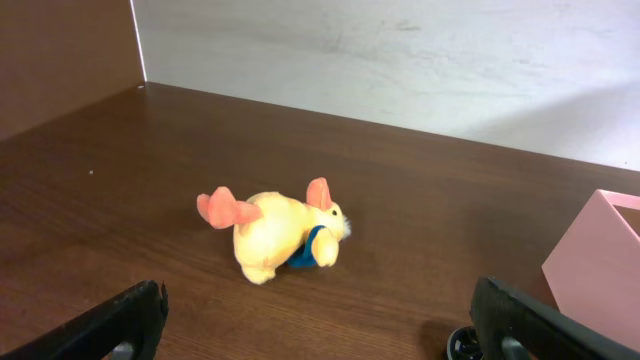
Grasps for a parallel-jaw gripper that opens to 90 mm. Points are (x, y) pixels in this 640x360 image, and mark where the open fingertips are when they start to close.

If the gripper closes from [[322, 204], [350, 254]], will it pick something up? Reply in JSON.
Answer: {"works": false, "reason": "slips"}

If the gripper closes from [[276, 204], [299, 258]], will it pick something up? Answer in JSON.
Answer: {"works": true}

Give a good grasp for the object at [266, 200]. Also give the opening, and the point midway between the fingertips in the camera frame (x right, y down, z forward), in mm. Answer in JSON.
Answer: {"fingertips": [[313, 276], [345, 258]], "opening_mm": 38, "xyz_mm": [7, 79, 298]}

